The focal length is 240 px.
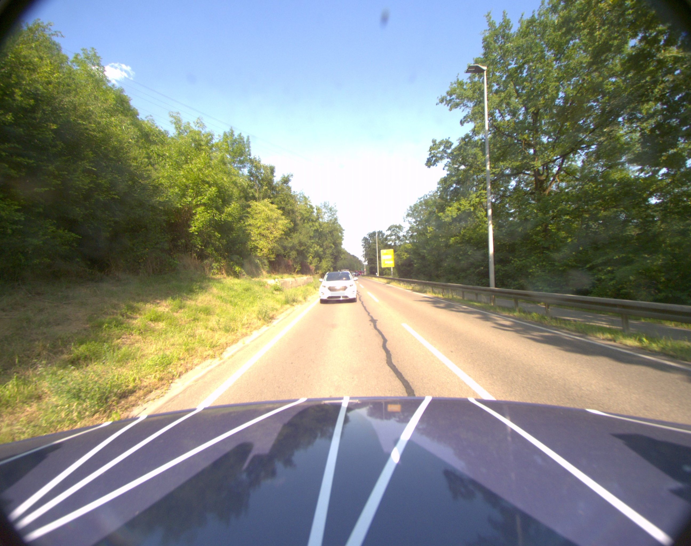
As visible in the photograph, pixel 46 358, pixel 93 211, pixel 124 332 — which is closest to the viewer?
pixel 46 358

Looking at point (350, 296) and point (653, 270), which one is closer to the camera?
point (653, 270)

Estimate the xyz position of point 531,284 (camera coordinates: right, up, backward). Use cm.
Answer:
(926, -41, -1216)

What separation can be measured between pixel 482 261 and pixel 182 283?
1682 cm

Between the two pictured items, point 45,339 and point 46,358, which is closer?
point 46,358

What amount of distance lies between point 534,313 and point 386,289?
13575mm

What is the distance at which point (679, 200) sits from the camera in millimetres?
13738

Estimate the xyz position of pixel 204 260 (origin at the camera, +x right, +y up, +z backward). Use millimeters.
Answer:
(-8279, 872, -14145)

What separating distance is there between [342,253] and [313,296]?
3731 cm

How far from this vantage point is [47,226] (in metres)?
7.62

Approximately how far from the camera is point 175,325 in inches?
256

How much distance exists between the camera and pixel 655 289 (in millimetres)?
7570

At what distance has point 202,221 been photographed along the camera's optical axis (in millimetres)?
11485

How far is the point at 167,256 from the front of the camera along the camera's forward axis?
39.5ft

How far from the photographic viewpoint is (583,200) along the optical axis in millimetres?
11366

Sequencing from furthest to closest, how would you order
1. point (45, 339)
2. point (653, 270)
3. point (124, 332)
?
point (653, 270) → point (124, 332) → point (45, 339)

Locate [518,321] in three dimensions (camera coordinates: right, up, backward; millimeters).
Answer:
(5528, -1462, -7838)

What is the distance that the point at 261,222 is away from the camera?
20.1 meters

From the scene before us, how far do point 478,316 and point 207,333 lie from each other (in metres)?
8.78

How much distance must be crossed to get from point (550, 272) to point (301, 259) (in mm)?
23956

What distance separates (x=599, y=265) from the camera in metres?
9.40

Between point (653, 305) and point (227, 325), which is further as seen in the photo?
point (653, 305)

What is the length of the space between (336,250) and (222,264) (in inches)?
1604
